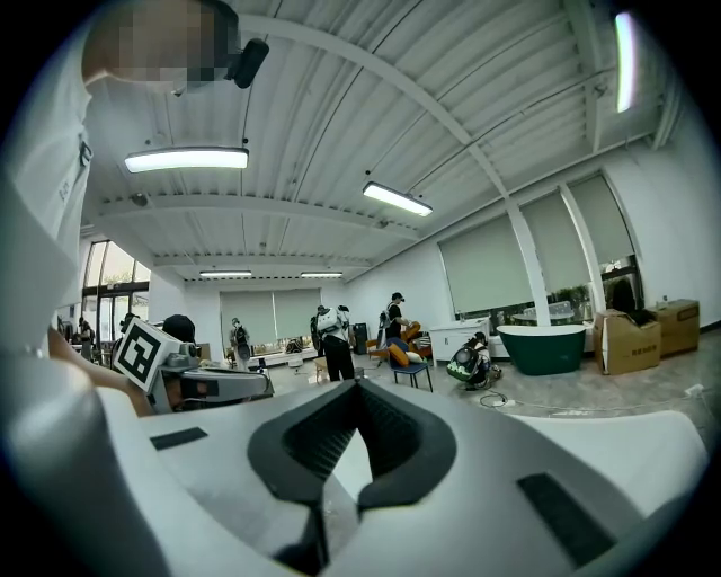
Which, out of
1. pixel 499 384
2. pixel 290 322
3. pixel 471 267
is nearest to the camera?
pixel 499 384

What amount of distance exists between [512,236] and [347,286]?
15.339ft

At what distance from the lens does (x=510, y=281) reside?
7.752 feet

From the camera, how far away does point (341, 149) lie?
143.9cm

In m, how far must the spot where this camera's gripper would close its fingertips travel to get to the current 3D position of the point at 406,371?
2.121

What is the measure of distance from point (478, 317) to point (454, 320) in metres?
0.477

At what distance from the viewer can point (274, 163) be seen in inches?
56.38

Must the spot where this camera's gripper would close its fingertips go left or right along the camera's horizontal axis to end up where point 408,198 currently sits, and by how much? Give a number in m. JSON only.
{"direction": "right", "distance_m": 0.589}

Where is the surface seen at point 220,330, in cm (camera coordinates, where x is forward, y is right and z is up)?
(400.8, -409.7, -103.6)

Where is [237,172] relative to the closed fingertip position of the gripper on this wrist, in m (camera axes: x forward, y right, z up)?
(1.270, -1.368, 1.388)

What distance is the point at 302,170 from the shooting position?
63.17 inches

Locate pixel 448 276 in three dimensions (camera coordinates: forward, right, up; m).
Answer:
(3.336, 1.806, 0.379)

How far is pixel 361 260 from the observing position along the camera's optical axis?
4.768m

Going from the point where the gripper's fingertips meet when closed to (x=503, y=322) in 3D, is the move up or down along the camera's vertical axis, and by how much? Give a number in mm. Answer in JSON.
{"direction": "down", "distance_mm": 450}

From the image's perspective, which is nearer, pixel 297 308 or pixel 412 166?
pixel 412 166

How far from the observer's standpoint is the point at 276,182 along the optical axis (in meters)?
1.681

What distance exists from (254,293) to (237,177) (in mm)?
4004

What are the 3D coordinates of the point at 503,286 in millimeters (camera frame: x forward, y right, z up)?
(2486, 2453, 139)

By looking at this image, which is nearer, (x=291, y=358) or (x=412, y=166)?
(x=412, y=166)

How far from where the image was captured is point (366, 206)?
2496mm

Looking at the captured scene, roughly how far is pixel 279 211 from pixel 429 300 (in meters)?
3.326

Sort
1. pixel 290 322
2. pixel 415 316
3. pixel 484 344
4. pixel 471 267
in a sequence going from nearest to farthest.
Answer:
pixel 484 344 → pixel 471 267 → pixel 415 316 → pixel 290 322

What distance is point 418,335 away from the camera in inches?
132.47

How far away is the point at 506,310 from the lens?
2.463 metres

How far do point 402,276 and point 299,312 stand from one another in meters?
3.345

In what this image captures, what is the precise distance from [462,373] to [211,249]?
15.063ft
